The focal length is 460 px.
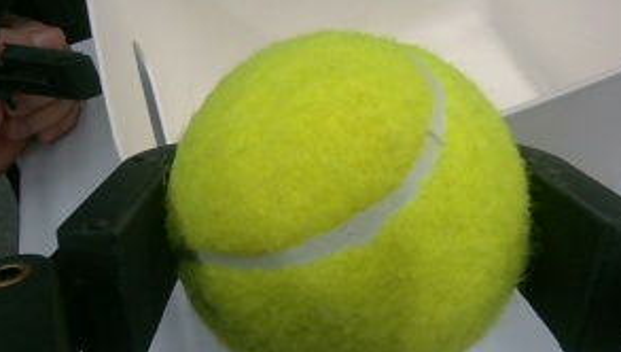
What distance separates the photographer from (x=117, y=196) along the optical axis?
8.0 cm

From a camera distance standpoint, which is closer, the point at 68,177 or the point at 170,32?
the point at 170,32

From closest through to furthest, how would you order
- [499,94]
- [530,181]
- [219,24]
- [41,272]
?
[41,272], [530,181], [219,24], [499,94]

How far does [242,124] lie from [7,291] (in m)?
0.042

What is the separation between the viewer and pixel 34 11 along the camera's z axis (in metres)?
0.276

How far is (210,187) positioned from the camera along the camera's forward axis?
0.076m

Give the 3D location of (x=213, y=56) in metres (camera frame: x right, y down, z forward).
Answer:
(-0.062, -0.076, 0.292)

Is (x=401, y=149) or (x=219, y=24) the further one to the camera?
(x=219, y=24)

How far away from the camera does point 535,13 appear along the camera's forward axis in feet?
1.017

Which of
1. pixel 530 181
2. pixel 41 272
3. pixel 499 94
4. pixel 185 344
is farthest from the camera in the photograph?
pixel 499 94

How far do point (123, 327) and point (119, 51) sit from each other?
146 mm

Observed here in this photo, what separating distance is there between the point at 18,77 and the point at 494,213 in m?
0.218

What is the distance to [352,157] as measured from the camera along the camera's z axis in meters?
0.068

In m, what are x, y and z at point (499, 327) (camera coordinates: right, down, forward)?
(0.098, 0.079, 0.238)

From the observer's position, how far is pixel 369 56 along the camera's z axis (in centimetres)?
7.8

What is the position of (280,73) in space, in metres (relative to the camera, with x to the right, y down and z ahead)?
(-0.005, -0.017, 0.078)

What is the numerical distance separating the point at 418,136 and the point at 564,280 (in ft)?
0.128

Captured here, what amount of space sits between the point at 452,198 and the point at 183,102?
22.5 centimetres

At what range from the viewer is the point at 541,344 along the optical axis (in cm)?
23.2

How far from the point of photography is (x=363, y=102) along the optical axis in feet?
0.234

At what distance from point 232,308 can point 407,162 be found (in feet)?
0.122

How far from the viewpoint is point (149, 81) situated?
0.739 feet

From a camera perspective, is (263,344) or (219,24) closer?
(263,344)
